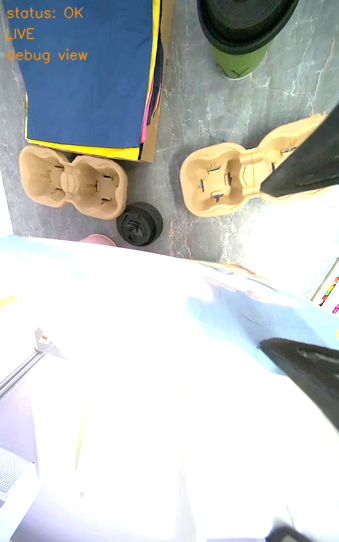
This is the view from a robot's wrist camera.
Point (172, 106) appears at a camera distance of 32.0 centimetres.
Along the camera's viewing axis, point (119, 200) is 35.4 centimetres out.
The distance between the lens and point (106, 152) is 32.5 centimetres.
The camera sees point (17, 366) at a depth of 71.5 centimetres.
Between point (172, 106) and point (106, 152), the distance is 12.8 centimetres.
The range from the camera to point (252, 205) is 35.1 centimetres.
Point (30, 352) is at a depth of 75.2 centimetres.
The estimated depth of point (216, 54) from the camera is 22.7 centimetres.
